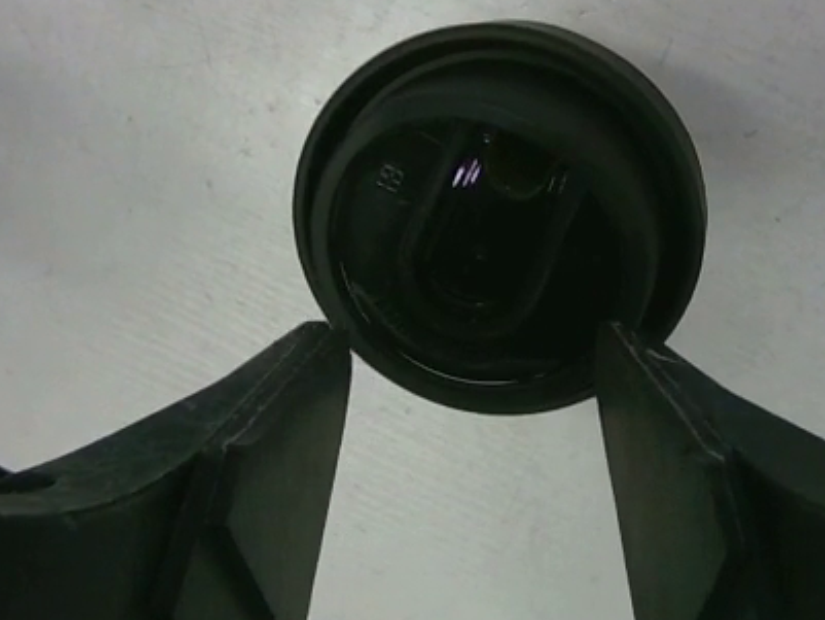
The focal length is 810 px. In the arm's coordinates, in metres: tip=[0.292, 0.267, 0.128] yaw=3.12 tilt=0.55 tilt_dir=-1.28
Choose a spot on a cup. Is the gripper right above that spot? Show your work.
Cup: pixel (498, 188)
Going straight down, the gripper lands at: (472, 261)
Error right in the image ≈ 0.005 m
Error up in the image ≈ 0.017 m
Image right, in the arm's axes = (cos(yaw), sin(yaw)) = (cos(3.12), sin(3.12)) = (-1.000, 0.022)
Image up, in the arm's axes = (-sin(yaw), cos(yaw)) = (-0.022, -1.000)
Move = error right × image right + error up × image up = 0.005 × (-1.000, 0.022) + 0.017 × (-0.022, -1.000) = (-0.005, -0.017) m
New position = tip + move = (0.292, 0.267) + (-0.005, -0.017) = (0.287, 0.250) m
Length of the move = √((-0.005)² + (-0.017)²) = 0.018 m
Lined up (within 0.02 m)? 0.018 < 0.02, so yes
